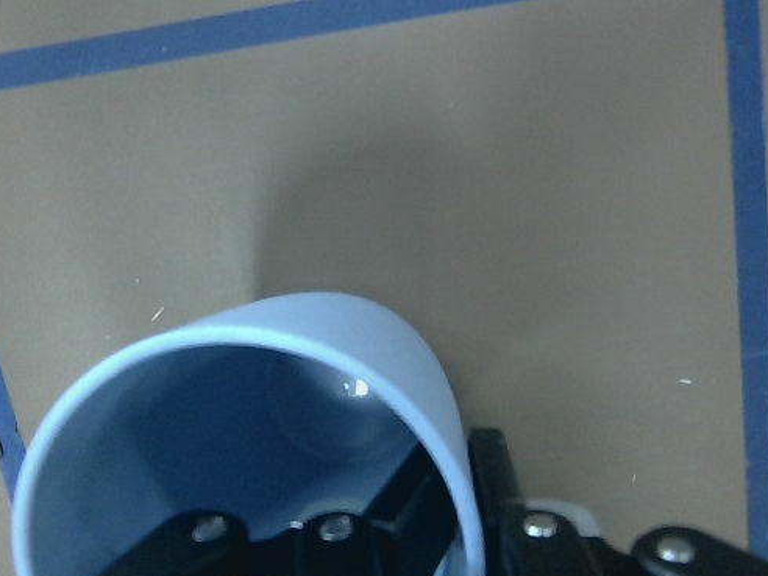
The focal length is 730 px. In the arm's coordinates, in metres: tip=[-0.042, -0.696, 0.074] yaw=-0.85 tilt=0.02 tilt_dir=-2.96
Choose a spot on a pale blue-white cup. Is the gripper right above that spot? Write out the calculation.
Pale blue-white cup: pixel (272, 412)
Spot straight below the gripper: (447, 395)
Error right in the image ~ -0.053 m
Error up in the image ~ -0.010 m
Image right, in the arm's axes = (cos(yaw), sin(yaw)) = (cos(-0.85), sin(-0.85)) = (0.660, -0.751)
Image up, in the arm's axes = (-sin(yaw), cos(yaw)) = (0.751, 0.660)
Move = error right * image right + error up * image up = -0.053 * (0.660, -0.751) + (-0.010) * (0.751, 0.660) = (-0.042, 0.033) m
Goal = tip + move = (-0.042, -0.696) + (-0.042, 0.033) = (-0.084, -0.663) m
Length of the move = sqrt((-0.042)**2 + 0.033**2) = 0.053 m
Lined up (within 0.02 m)? 0.053 >= 0.02, so no
